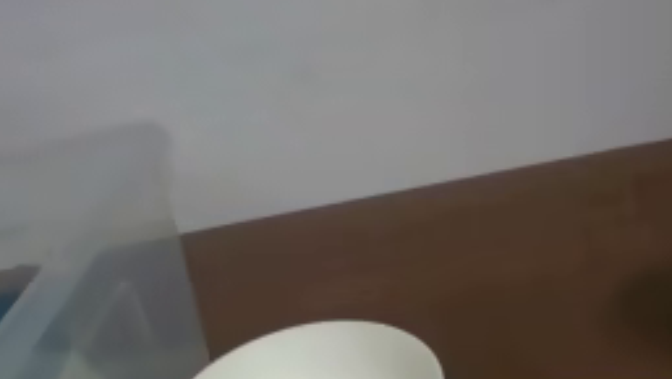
Which would the camera see as farther away: point x=621, y=273 or point x=351, y=176?
Point x=351, y=176.
Give the depth of point x=239, y=90 relative to the camera. Use m. No need to be exact.
0.61 m.
Camera distance of point x=32, y=179, in m? No need to be exact.
0.43 m.
Distance from camera to point x=464, y=220: does it exceed 1 m?
No.
